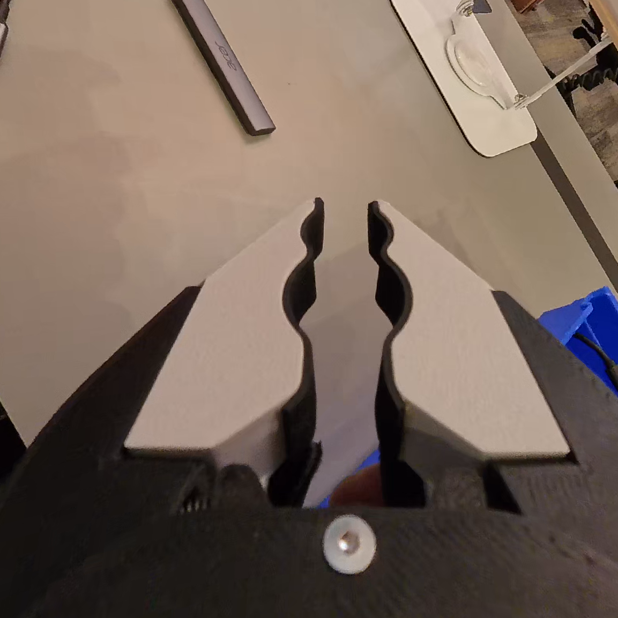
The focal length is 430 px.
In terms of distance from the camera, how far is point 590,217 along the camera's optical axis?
0.534 metres

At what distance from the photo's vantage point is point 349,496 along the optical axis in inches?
9.74

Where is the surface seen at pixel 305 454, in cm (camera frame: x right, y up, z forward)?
(0.0, -7.9, 25.9)

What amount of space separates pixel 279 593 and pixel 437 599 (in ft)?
0.055

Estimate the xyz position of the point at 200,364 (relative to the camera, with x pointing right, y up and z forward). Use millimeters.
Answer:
(-19, -9, 80)

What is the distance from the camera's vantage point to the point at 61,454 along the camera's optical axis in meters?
0.069

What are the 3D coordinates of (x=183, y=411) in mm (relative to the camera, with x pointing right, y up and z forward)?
(-19, -15, 73)

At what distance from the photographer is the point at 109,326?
9.08 inches

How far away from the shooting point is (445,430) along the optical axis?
0.223ft

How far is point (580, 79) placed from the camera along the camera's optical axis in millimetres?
1692

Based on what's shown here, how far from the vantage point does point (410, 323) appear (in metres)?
0.086

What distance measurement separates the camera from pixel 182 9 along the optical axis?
0.937 ft

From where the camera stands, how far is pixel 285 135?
314 mm
